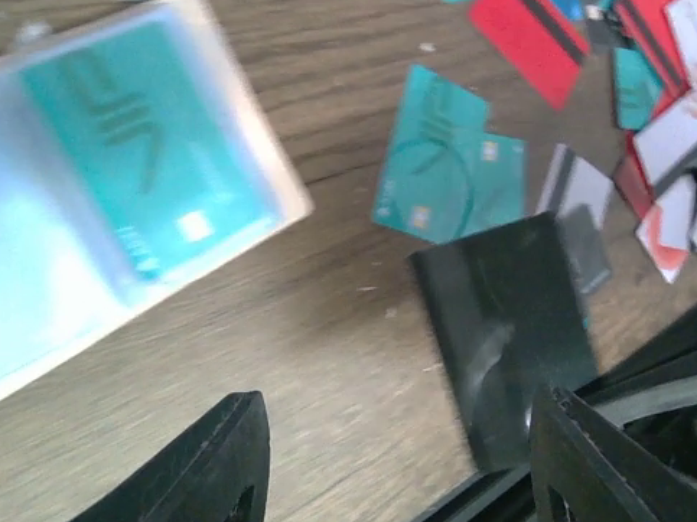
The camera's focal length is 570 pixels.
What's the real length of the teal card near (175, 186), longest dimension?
8.9 centimeters.

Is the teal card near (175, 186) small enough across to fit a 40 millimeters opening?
No.

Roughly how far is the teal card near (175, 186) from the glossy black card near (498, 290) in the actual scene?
12.7 centimeters.

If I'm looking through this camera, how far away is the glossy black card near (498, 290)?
19.4 centimeters.

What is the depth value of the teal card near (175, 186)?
21.6 centimeters.

